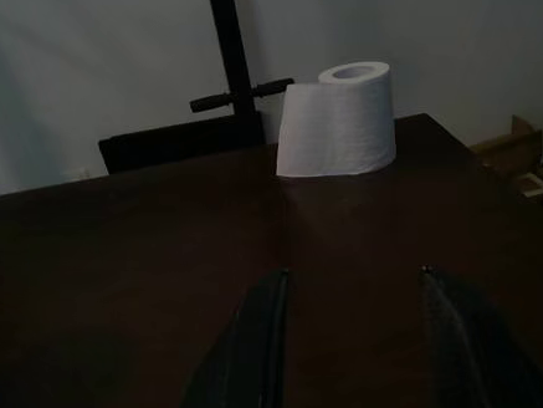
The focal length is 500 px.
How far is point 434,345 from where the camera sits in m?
0.10

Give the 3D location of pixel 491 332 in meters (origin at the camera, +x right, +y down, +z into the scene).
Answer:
(0.035, 0.020, 0.078)

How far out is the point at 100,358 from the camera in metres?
0.32

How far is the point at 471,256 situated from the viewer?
1.101 ft

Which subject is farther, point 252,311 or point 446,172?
point 446,172

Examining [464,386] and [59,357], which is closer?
[464,386]

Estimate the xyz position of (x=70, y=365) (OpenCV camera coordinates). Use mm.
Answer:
(-123, 99, 316)

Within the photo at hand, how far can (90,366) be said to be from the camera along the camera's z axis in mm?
311

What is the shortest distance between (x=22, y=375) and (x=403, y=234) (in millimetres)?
271

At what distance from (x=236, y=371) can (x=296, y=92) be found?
16.72 inches

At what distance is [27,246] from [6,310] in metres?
0.10

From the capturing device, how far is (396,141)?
1.760 feet

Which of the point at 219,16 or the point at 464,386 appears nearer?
the point at 464,386

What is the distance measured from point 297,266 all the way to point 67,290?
17.9 cm

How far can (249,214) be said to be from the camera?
0.45m

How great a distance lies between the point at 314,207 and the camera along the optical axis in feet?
1.44

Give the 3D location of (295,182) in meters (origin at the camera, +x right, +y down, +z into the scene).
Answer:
(0.023, -0.021, 0.493)

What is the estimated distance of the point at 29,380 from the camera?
12.22 inches

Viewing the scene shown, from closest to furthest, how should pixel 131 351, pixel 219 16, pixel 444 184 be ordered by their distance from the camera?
pixel 131 351 → pixel 444 184 → pixel 219 16

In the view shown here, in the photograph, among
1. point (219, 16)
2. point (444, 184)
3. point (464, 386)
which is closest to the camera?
point (464, 386)

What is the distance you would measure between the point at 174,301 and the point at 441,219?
208 millimetres

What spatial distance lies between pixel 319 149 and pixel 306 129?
23 millimetres

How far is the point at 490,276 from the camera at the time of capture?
313mm
